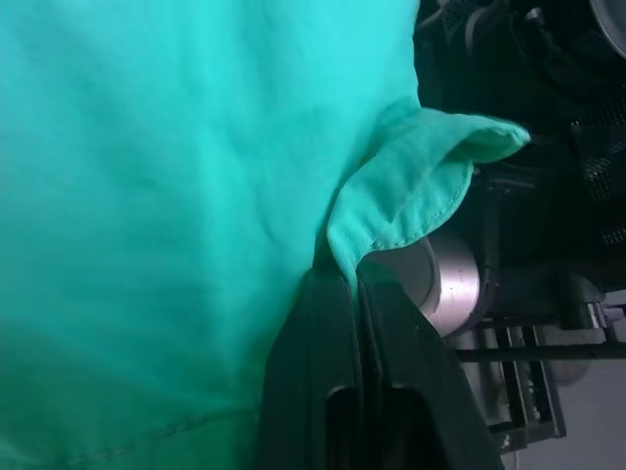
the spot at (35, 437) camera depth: 76 millimetres
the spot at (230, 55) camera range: 83 millimetres
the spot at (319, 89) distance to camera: 89 millimetres
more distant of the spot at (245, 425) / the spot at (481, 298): the spot at (481, 298)
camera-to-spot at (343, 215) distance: 88 millimetres
